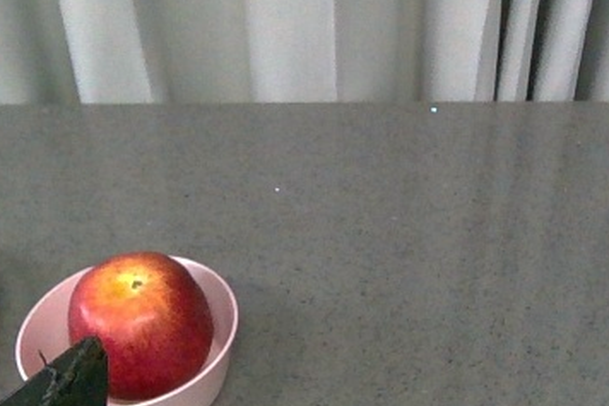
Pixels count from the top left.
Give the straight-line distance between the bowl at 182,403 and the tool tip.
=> 286 millimeters.
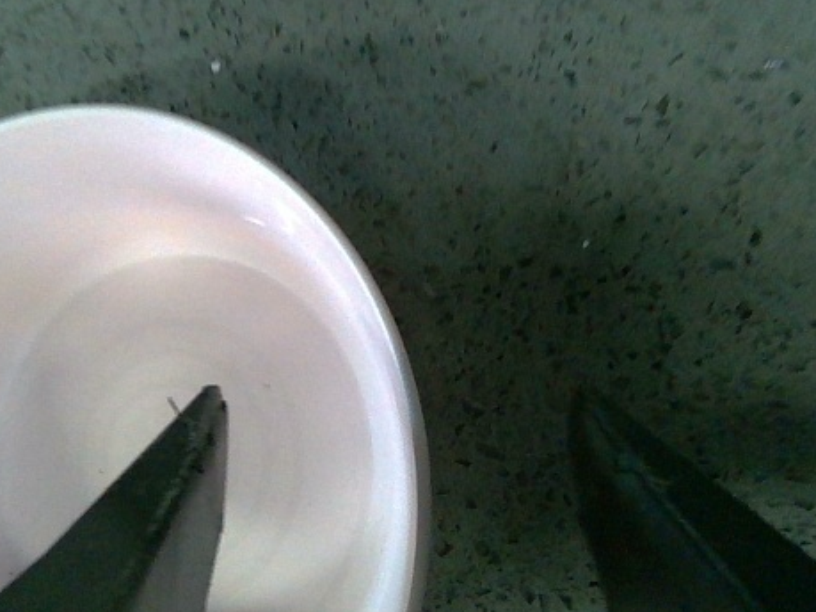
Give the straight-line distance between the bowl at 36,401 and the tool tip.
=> 89 millimeters.
